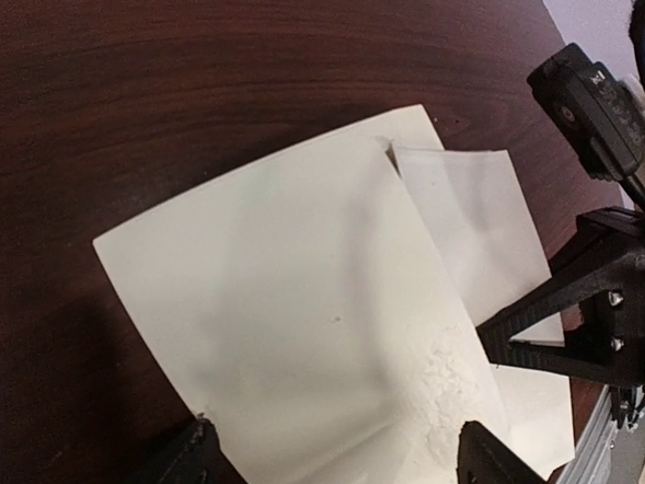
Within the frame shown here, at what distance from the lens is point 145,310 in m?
0.09

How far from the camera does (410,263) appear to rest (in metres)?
0.11

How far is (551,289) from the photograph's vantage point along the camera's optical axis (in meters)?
0.13

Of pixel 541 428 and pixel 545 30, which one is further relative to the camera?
pixel 545 30

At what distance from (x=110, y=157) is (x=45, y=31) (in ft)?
0.18

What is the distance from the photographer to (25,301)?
0.07 meters

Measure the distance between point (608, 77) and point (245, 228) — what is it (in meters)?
0.14

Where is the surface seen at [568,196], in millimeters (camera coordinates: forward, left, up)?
(267, -211, 41)

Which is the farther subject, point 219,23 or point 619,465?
point 619,465

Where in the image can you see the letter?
(468,208)

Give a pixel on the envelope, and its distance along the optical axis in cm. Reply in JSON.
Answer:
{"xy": [292, 296], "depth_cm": 10.6}

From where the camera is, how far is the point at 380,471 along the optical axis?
0.354ft

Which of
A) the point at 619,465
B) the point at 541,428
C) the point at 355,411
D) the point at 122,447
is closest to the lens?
the point at 122,447

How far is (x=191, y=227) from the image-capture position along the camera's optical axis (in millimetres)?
100

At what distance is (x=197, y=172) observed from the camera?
108 millimetres

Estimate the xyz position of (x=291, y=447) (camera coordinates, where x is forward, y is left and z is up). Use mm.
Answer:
(102, 10, -63)

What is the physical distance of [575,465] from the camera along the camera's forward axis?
223 mm
